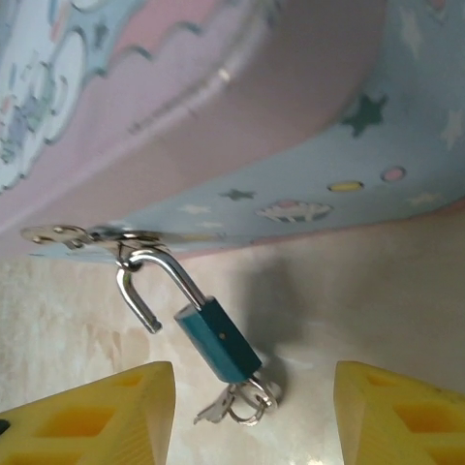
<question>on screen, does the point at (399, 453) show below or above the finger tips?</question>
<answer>below</answer>
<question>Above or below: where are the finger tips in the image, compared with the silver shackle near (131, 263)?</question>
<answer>below</answer>
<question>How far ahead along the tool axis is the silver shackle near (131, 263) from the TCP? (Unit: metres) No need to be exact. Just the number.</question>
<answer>0.03</answer>
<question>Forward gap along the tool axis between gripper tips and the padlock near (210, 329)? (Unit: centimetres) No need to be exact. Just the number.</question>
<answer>2</answer>
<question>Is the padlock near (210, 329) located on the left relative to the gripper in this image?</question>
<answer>yes</answer>
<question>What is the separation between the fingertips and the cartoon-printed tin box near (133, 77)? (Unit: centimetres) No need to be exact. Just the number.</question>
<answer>7</answer>
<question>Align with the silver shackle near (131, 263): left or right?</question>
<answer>left</answer>
